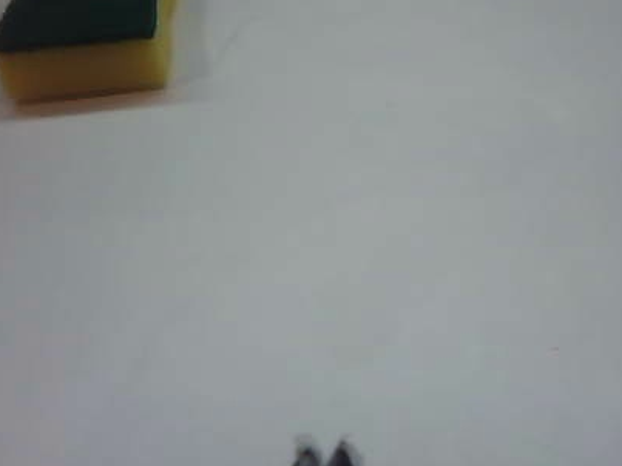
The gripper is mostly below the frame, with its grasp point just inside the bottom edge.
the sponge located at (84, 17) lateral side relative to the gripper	left
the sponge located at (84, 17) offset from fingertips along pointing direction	24.6 centimetres
